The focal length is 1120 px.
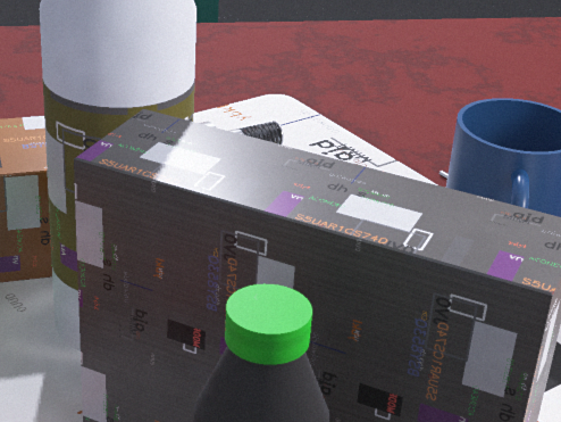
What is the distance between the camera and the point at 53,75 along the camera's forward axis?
21.08 inches

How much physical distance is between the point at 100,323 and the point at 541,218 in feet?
0.663

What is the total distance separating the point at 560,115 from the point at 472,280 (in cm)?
33.4

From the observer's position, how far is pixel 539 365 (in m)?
0.439

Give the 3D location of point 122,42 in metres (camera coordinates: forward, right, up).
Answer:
(0.514, -0.073, 0.077)

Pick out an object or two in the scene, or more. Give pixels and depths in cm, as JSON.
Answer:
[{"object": "box", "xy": [381, 290], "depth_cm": 43.8}, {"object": "bottle", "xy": [257, 412], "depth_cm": 38.9}]

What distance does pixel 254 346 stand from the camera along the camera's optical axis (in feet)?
1.247

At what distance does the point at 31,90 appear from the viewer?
898 millimetres

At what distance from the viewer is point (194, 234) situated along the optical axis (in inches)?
18.31

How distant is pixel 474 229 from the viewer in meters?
0.444

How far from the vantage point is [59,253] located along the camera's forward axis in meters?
0.588

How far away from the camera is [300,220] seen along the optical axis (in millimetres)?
441

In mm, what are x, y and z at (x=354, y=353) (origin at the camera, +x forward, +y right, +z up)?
(457, 30, -58)

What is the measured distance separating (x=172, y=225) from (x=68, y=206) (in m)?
0.116
